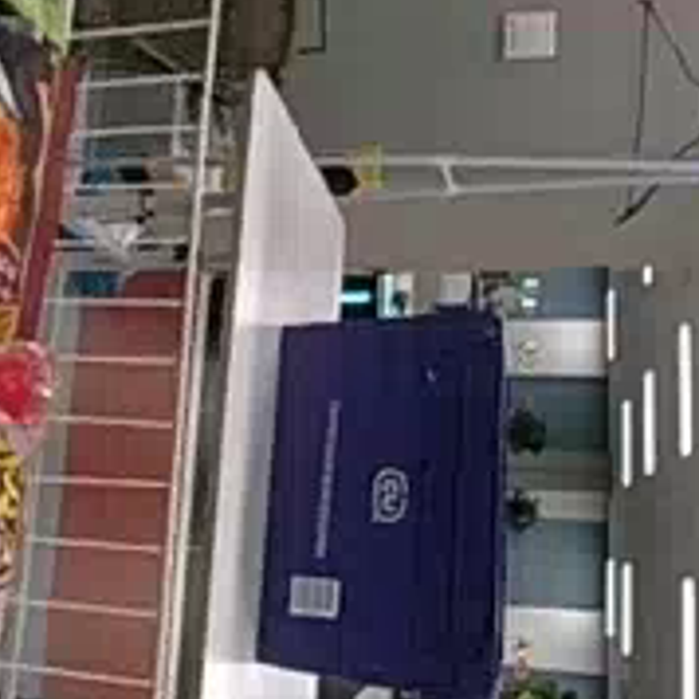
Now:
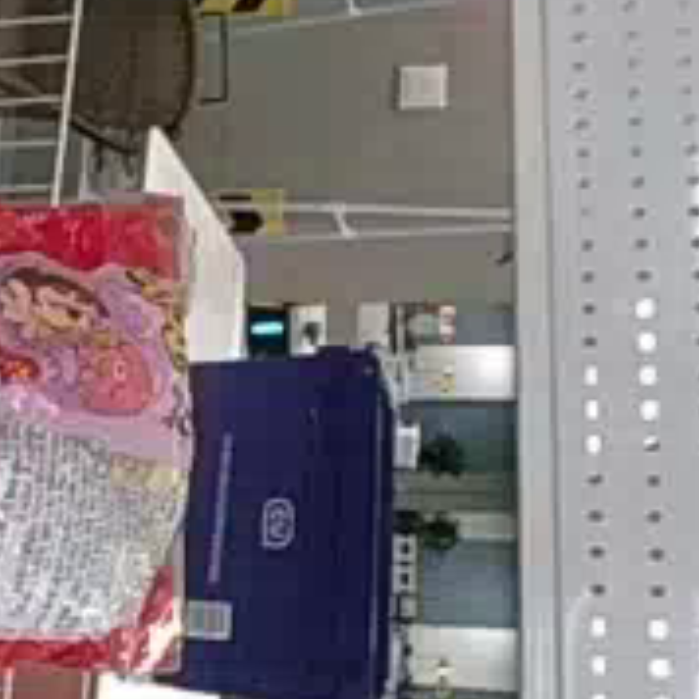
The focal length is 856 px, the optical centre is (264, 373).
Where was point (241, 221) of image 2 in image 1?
[336, 180]
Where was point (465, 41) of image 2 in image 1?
out of view
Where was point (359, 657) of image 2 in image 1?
[478, 636]
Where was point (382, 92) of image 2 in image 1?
[487, 41]
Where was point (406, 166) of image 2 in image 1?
[514, 120]
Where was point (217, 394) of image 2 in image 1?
[321, 362]
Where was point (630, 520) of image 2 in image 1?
out of view
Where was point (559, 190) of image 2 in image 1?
out of view
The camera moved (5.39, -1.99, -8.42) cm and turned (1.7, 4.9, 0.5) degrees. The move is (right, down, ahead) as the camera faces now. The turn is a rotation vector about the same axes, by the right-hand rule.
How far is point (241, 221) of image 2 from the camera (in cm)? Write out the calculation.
In image 1: (336, 180)
Lens distortion: small
Corrected for the turn = (336, 180) rotated by (-1.7, -4.9, -0.5) degrees = (261, 207)
Shift in x = 261 - 241 = 20 px
Pixels from centre = 261 - 264 = -3 px
Depth = (focal length * move right - pixels from centre * move ahead) / shift = (856 * 5.39 - (-3) * (-8.42)) / 20 = (4613.84 - 25.26) / 20 = 4588.58 / 20 = 229.4 cm
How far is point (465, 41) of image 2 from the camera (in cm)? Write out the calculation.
In image 1: out of view, so can't triangulate
Depth ≈ 226.6 cm
